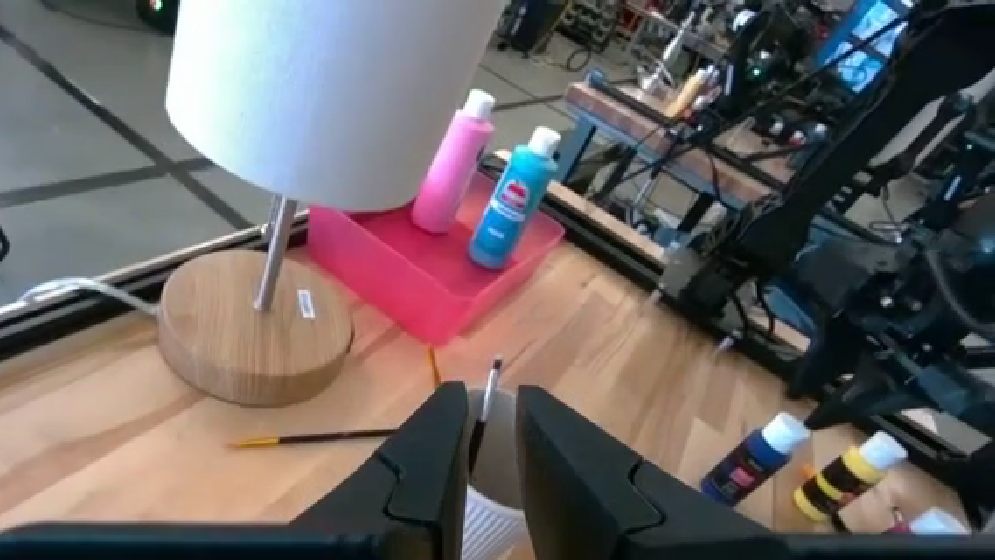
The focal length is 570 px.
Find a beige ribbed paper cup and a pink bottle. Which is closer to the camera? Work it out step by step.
Beige ribbed paper cup: at (495, 531), depth ~ 28.1 cm
Pink bottle: at (445, 184), depth ~ 64.1 cm
Depths: 28.1 < 64.1
Closer to the camera: beige ribbed paper cup
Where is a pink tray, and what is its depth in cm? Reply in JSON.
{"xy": [406, 268], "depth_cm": 49.0}
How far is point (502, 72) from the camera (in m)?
5.11
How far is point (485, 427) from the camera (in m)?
0.34
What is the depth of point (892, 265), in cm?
36.1
